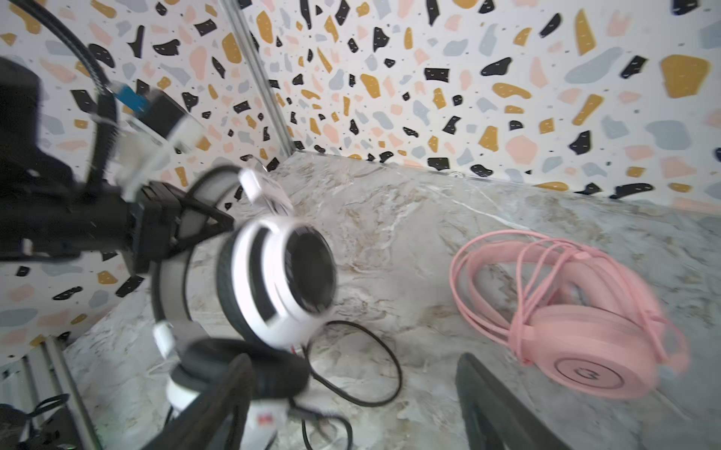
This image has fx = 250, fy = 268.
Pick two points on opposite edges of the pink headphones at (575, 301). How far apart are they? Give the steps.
Actual size ≈ 14.7 cm
Edge pixels: (539, 368), (603, 252)
Size in pixels = √((603 - 539)² + (368 - 252)²) = 132 px
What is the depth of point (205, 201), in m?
0.276
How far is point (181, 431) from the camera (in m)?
0.061
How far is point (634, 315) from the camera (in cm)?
24.5
